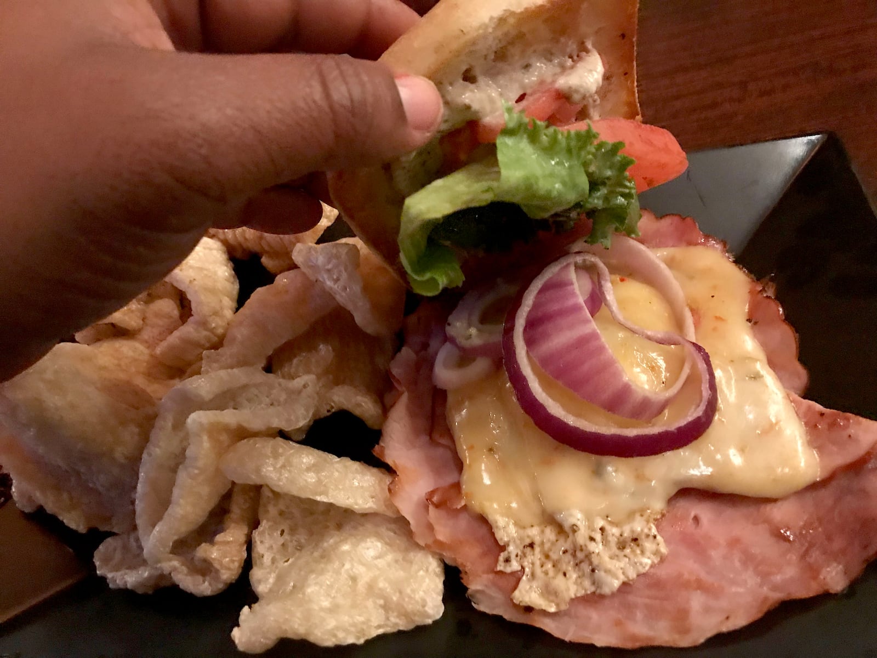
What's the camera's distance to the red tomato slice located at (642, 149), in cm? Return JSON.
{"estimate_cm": 21.4}
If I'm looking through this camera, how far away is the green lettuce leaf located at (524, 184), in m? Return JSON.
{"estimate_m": 0.187}
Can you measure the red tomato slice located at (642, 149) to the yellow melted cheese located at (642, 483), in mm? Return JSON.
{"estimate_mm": 82}
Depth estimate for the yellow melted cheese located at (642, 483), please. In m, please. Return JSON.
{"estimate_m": 0.208}
